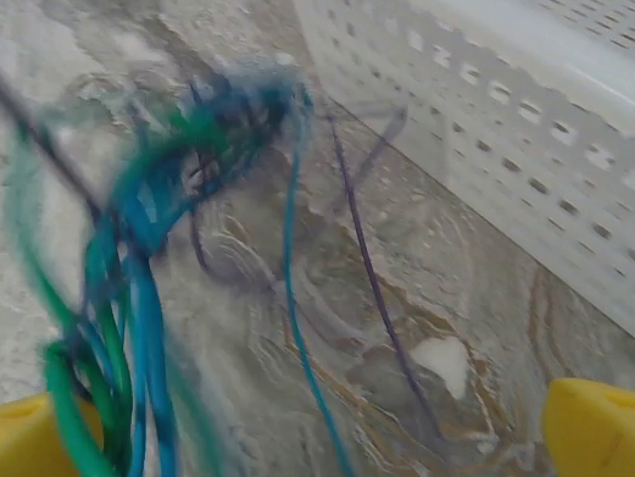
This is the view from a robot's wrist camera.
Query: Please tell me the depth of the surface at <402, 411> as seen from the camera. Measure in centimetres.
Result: 15.6cm
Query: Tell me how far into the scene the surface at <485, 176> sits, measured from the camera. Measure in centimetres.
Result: 16.6cm
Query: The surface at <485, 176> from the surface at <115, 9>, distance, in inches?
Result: 9.6in
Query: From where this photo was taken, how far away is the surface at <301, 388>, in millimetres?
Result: 159mm
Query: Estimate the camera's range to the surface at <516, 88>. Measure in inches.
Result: 4.7in
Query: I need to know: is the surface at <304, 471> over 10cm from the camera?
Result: Yes
